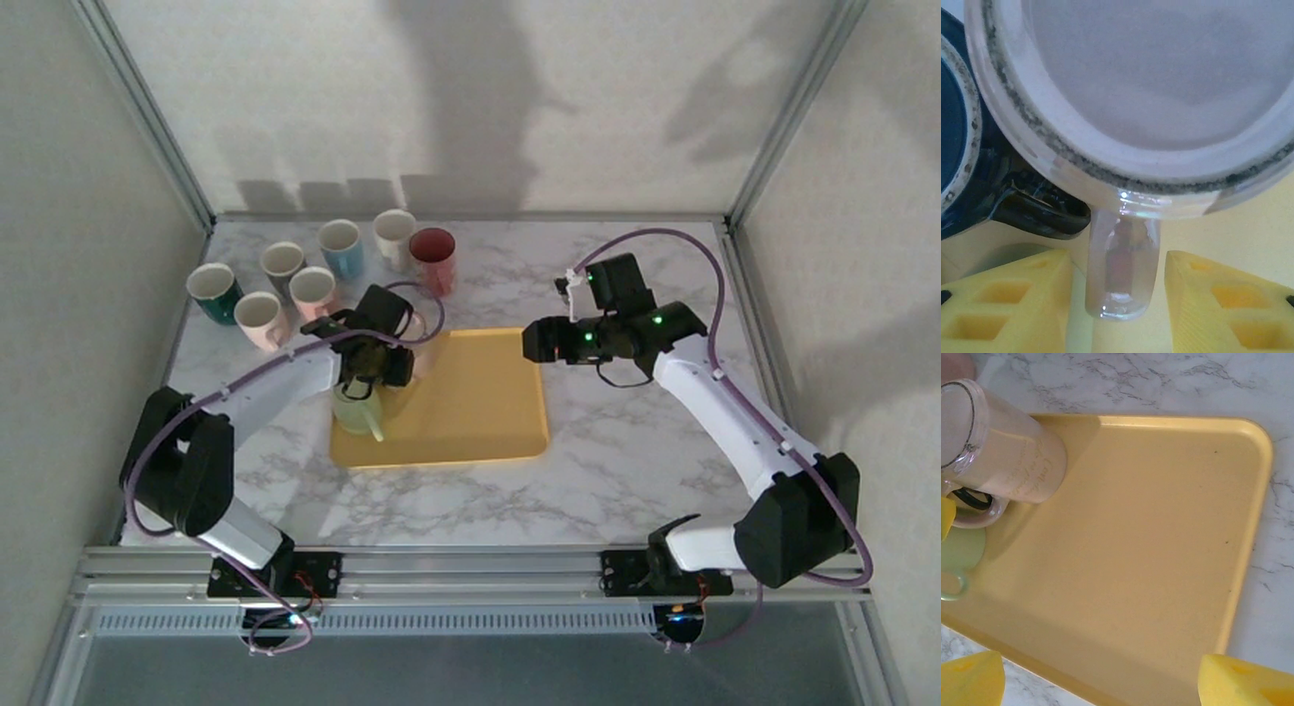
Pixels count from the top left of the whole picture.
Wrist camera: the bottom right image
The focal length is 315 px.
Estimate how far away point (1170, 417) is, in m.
0.279
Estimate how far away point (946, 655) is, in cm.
40.3
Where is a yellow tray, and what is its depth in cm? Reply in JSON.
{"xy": [1163, 553], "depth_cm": 27.8}
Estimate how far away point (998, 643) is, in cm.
35.7
